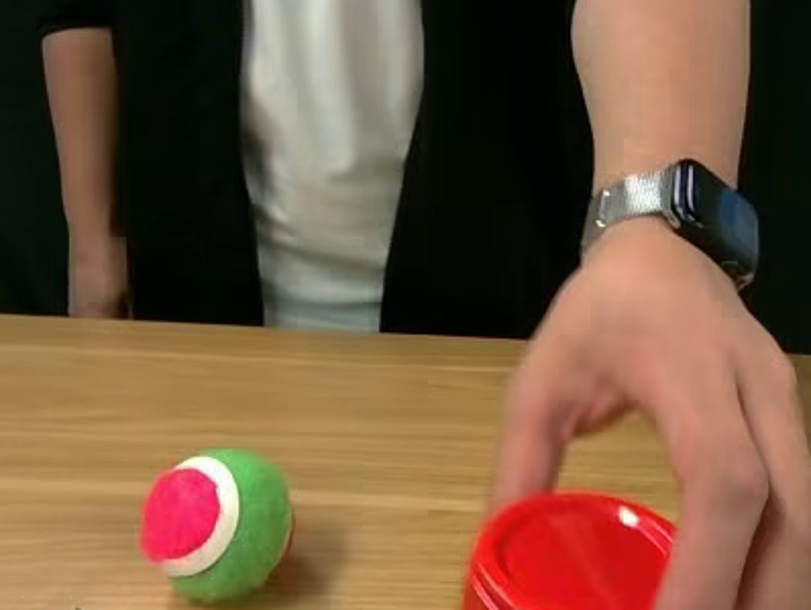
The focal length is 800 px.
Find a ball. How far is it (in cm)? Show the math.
Pixel: (219, 519)
Edges: (142, 540), (290, 512)
Apparent span = sqrt((290 - 142)^2 + (540 - 512)^2) = 151 px
True span ≈ 6.2 cm
Distance from the camera = focal length * true span / apparent span = 800 * 6.2 / 151 = 32.8 cm
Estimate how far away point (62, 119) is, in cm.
69.2
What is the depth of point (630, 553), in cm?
20.6
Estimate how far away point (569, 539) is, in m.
0.208
